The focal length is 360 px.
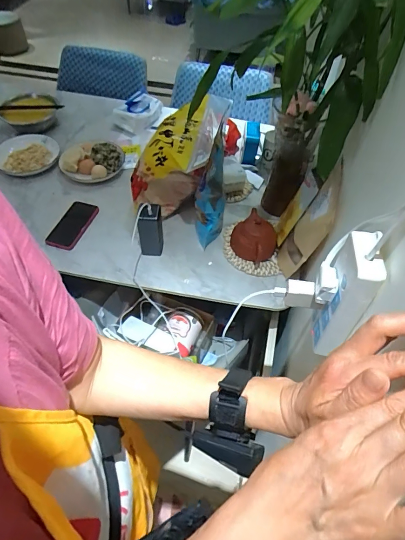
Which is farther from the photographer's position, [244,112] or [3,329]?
[244,112]

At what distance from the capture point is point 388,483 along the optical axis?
8.72 inches

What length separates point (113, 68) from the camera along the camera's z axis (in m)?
1.361

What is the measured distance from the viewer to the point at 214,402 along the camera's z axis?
34.4 cm

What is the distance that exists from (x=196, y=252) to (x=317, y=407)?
2.167 ft

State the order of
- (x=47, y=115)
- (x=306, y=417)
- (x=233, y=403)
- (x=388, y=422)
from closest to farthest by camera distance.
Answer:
(x=388, y=422), (x=306, y=417), (x=233, y=403), (x=47, y=115)

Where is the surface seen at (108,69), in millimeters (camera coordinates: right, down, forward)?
(-360, -770, 1365)

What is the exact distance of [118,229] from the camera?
938mm

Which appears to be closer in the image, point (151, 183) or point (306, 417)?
point (306, 417)

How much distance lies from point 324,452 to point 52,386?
0.209 meters

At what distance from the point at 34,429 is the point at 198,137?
28.97 inches

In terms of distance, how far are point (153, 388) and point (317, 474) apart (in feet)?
0.602

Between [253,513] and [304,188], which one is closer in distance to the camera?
[253,513]

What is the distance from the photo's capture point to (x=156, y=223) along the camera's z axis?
79.1 cm

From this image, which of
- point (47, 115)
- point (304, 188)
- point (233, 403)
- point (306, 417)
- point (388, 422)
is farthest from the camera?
point (47, 115)

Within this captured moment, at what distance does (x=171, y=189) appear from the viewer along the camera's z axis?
0.867 metres

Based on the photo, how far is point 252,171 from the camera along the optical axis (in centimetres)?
106.6

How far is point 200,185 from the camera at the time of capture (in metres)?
0.761

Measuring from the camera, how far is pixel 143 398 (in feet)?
1.192

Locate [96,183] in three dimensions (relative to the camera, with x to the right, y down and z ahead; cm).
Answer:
(-29.8, -24.3, 100.1)

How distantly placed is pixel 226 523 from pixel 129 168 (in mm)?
979

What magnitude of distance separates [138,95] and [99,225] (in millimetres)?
545

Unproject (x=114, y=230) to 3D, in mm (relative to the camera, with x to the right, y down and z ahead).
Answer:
(-230, -103, 934)
